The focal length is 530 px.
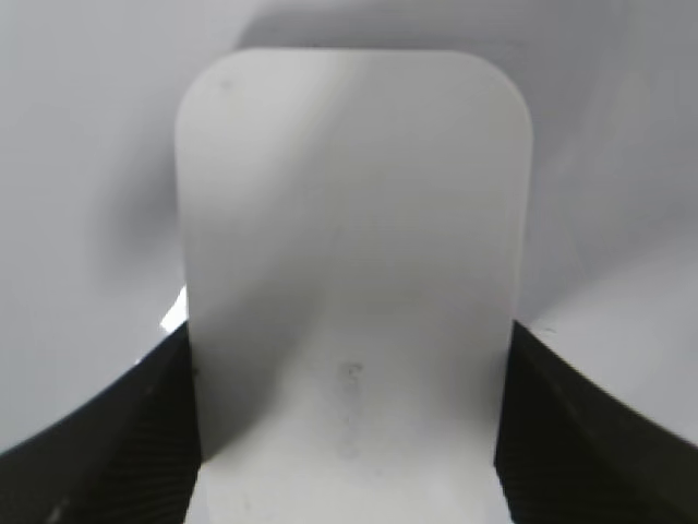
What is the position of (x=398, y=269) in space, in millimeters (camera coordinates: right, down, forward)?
(8, 5, 95)

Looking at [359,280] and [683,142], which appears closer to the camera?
[359,280]

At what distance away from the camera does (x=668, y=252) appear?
0.151 meters

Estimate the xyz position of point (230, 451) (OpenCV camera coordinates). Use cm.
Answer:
(-2.4, 4.1, 10.7)

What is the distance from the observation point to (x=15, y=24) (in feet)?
0.418

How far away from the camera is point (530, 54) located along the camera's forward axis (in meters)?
0.131

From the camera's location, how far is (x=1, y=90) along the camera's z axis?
0.436 feet

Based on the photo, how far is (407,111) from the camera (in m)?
0.088

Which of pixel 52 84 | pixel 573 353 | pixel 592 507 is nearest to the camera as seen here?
pixel 592 507

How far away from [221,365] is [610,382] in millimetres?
124

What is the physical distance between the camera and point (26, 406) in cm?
16.6

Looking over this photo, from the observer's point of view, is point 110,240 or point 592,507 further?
point 110,240

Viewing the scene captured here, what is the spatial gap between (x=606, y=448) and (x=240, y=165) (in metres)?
0.068

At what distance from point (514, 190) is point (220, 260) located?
0.172 ft

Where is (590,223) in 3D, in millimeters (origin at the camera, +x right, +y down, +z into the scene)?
(65, -5, 147)

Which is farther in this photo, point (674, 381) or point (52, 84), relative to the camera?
point (674, 381)

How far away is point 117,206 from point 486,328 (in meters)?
0.101

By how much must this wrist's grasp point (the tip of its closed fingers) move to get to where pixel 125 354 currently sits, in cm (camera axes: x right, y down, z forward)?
(-6.5, 0.8, 3.8)

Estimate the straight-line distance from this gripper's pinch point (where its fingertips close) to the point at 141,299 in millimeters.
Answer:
67

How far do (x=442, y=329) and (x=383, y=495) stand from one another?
38 millimetres

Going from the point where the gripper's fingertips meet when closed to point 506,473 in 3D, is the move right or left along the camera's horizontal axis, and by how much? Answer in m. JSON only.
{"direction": "right", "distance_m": 0.031}

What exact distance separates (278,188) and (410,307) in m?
0.032

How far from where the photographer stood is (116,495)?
71 mm

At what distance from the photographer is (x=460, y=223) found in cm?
9.3

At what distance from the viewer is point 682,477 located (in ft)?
0.206

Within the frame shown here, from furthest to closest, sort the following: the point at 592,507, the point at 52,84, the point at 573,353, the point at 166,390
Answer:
the point at 573,353 > the point at 52,84 > the point at 166,390 > the point at 592,507

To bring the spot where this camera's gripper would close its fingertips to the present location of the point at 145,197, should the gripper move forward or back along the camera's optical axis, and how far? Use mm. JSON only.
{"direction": "forward", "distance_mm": 21}
